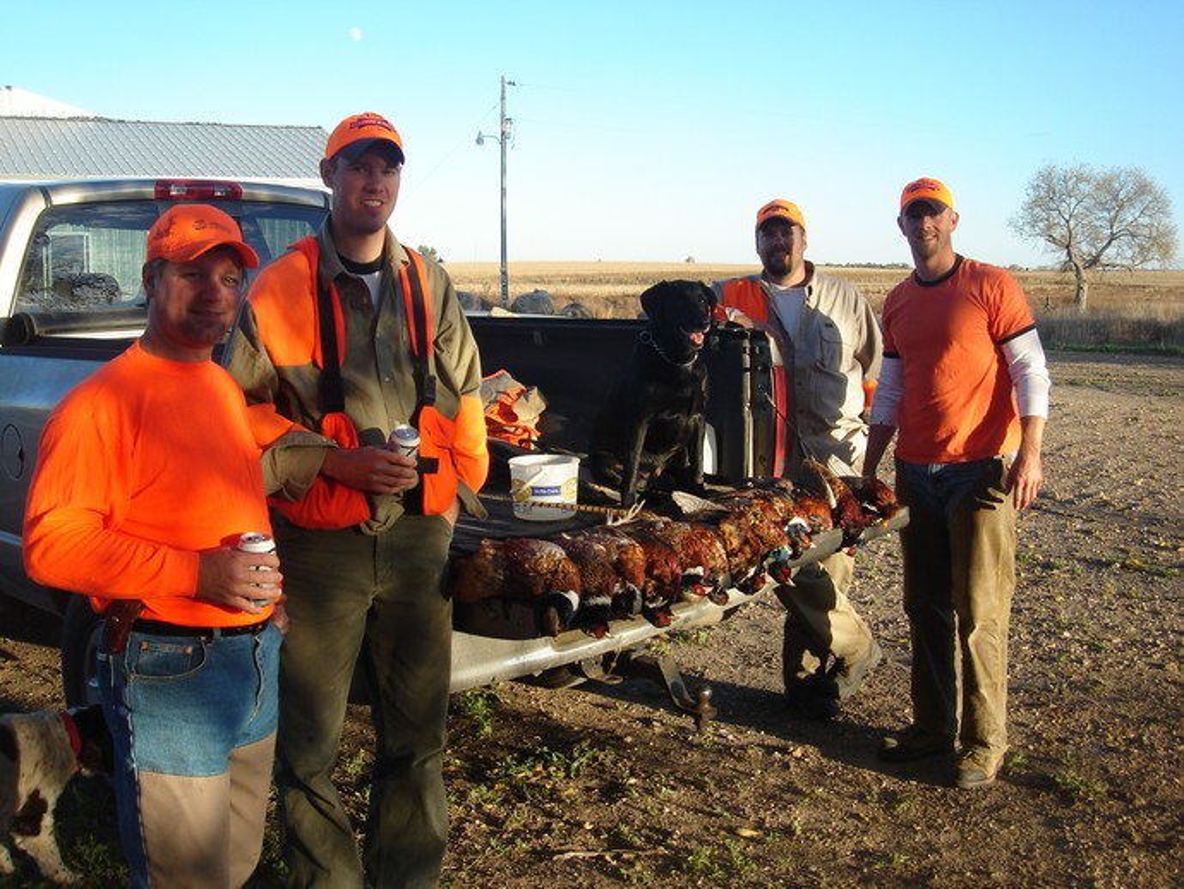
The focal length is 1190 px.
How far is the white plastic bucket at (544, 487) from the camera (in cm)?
398.4
